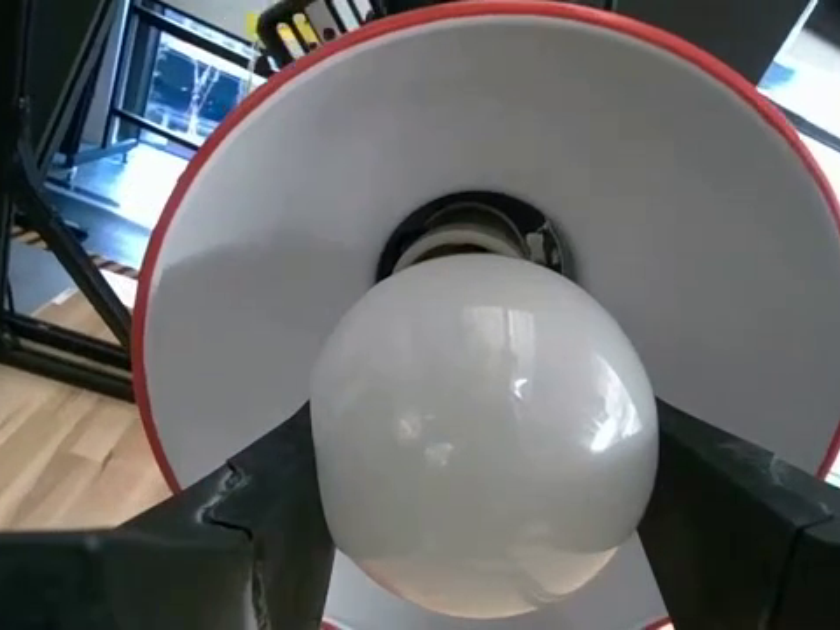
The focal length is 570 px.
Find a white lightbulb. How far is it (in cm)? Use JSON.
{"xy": [483, 447], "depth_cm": 7.6}
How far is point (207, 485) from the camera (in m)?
0.07
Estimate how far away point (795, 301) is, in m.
0.13
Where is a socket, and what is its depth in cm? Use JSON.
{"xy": [475, 237], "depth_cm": 13.9}
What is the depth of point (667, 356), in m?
0.15
